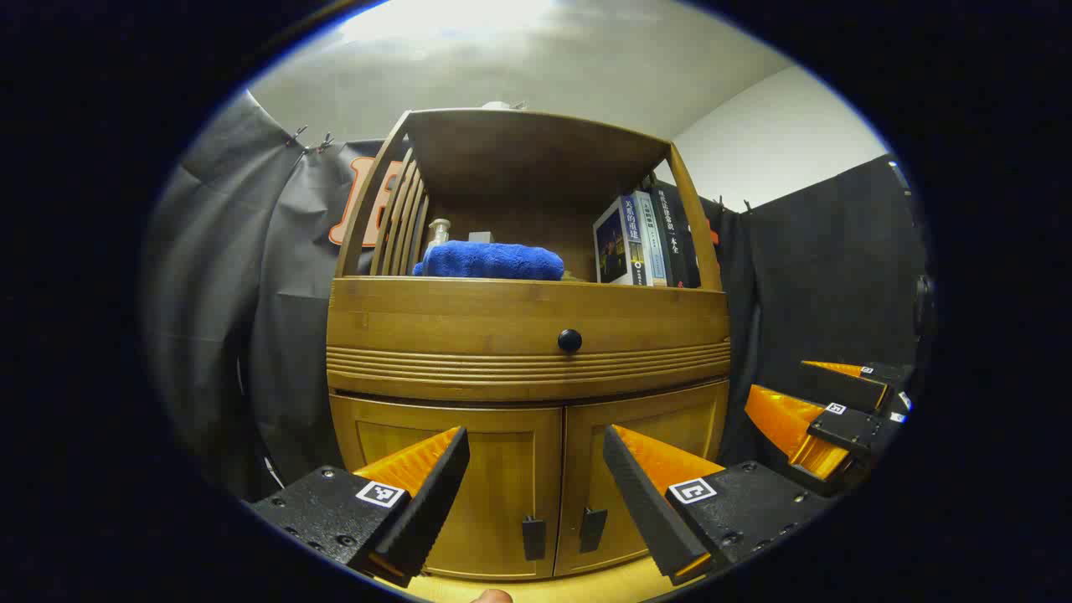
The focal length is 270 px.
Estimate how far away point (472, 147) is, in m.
0.49
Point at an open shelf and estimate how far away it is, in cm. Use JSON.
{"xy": [579, 248], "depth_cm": 69.7}
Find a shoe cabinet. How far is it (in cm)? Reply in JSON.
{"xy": [528, 369], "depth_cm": 25.9}
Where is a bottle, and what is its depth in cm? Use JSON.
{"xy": [438, 231], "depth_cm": 51.2}
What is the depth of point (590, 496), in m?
0.26
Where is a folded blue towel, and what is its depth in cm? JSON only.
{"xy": [492, 261], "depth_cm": 31.1}
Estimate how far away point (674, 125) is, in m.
1.33
